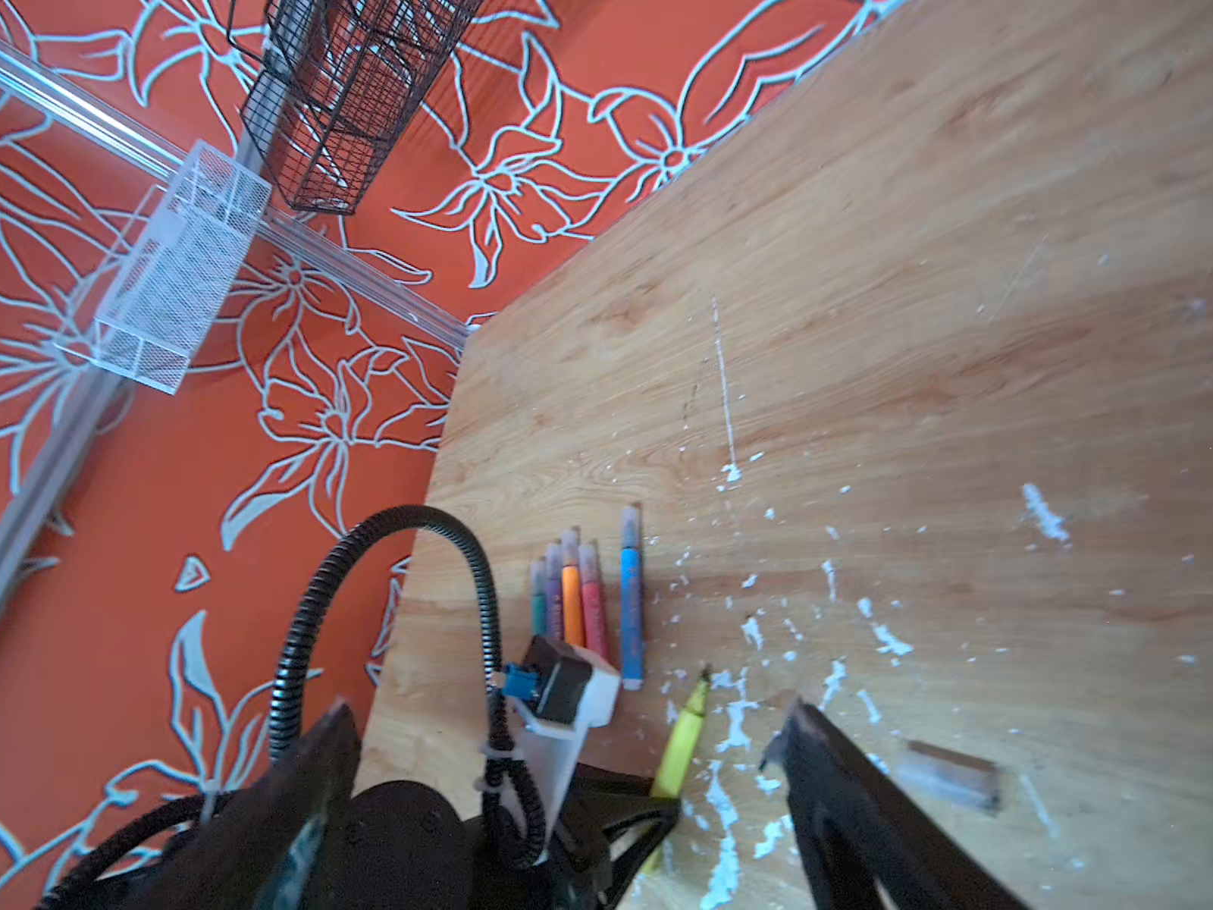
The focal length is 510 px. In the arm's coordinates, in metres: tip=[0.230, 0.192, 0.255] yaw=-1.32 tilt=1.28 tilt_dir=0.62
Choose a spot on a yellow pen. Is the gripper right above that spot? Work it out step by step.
Yellow pen: pixel (681, 747)
Going straight down, the gripper lands at: (993, 789)
Gap right in the image ~ -0.157 m
Gap up in the image ~ 0.030 m
Image right, in the arm's axes = (cos(yaw), sin(yaw)) = (cos(-1.32), sin(-1.32)) = (0.248, -0.969)
Image up, in the arm's axes = (-sin(yaw), cos(yaw)) = (0.969, 0.248)
Move = gap right * image right + gap up * image up = -0.157 * (0.248, -0.969) + 0.030 * (0.969, 0.248) = (-0.010, 0.160) m
Goal = tip + move = (0.230, 0.192) + (-0.010, 0.160) = (0.220, 0.352) m
Length of the move = sqrt((-0.010)**2 + 0.160**2) = 0.160 m
Lined up (within 0.02 m)? 0.160 >= 0.02, so no
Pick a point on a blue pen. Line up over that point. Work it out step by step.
Blue pen: pixel (630, 627)
Going straight down, the gripper lands at: (993, 789)
Gap right in the image ~ -0.190 m
Gap up in the image ~ 0.109 m
Image right, in the arm's axes = (cos(yaw), sin(yaw)) = (cos(-1.32), sin(-1.32)) = (0.248, -0.969)
Image up, in the arm's axes = (-sin(yaw), cos(yaw)) = (0.969, 0.248)
Move = gap right * image right + gap up * image up = -0.190 * (0.248, -0.969) + 0.109 * (0.969, 0.248) = (0.059, 0.211) m
Goal = tip + move = (0.230, 0.192) + (0.059, 0.211) = (0.289, 0.403) m
Length of the move = sqrt(0.059**2 + 0.211**2) = 0.219 m
Already lined up (within 0.02 m)? 0.219 >= 0.02, so no
